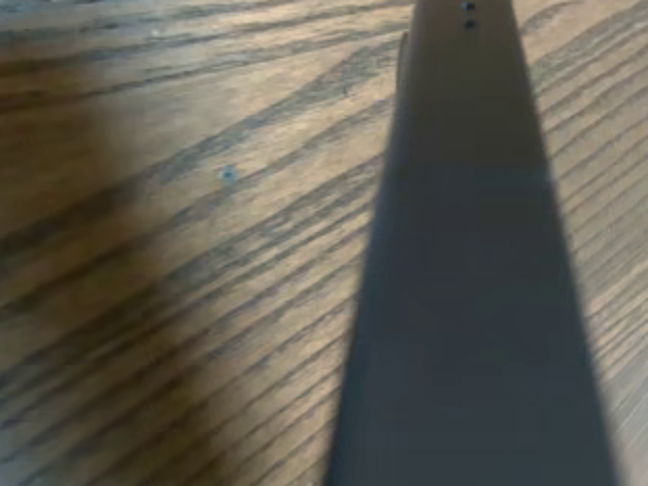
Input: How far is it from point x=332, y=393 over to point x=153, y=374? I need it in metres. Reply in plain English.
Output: Between point x=332, y=393 and point x=153, y=374, the distance is 0.052 metres.
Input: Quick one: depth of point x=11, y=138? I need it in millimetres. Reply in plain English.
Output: The camera is separated from point x=11, y=138 by 111 millimetres.
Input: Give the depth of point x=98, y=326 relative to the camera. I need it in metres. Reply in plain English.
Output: Point x=98, y=326 has a depth from the camera of 0.130 metres.
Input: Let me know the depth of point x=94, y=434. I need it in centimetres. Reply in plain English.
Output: The range from the camera to point x=94, y=434 is 13.6 centimetres.
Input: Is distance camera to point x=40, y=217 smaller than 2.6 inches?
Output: no
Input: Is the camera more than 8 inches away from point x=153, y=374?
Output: no
